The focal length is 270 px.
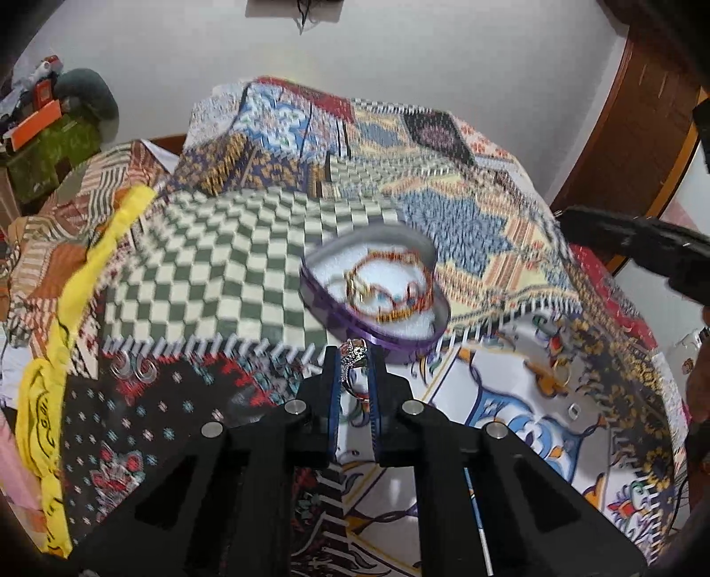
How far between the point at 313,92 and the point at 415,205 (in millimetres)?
506

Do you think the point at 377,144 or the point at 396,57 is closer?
the point at 377,144

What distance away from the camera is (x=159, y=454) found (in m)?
0.102

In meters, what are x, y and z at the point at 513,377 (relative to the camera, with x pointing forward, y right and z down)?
(0.140, 0.097, 0.056)

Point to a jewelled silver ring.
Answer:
[354,355]

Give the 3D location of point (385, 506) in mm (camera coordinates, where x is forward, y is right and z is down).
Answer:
(103, 15, 110)

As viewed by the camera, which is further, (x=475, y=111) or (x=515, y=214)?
(x=475, y=111)

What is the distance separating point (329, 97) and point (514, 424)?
74.4 cm

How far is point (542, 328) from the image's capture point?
0.161 meters

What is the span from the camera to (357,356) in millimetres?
128

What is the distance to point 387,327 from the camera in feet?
0.521

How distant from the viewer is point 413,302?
17.2 centimetres

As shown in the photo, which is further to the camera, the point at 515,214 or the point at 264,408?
the point at 515,214

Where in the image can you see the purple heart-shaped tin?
[376,338]

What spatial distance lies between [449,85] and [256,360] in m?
1.540

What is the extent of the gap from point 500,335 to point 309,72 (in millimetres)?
1328

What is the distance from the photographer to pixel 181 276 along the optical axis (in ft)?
0.557

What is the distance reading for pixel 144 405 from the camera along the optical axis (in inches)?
4.85

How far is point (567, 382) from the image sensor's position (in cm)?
13.6
